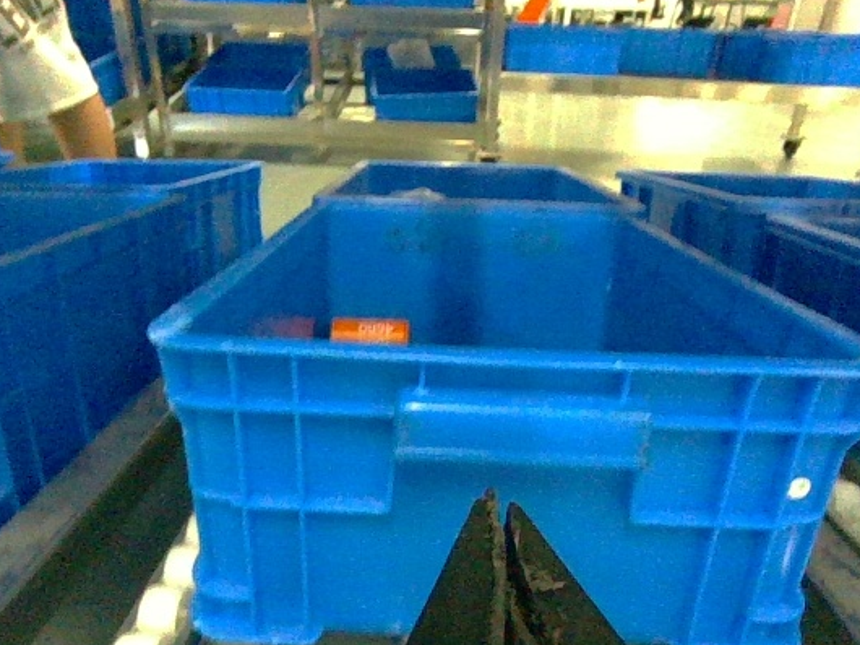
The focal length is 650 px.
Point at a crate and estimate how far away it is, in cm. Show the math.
Position in the image: (323, 462)
Edges: (177, 415), (852, 441)
Span in pixels = sqrt((852 - 177)^2 + (441 - 415)^2) = 676 px
Real span: about 29.1 cm
Depth = focal length * real span / span in pixels = 650 * 29.1 / 676 = 28.0 cm
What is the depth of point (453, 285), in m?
0.664
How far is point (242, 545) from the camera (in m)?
0.305
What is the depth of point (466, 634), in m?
0.067
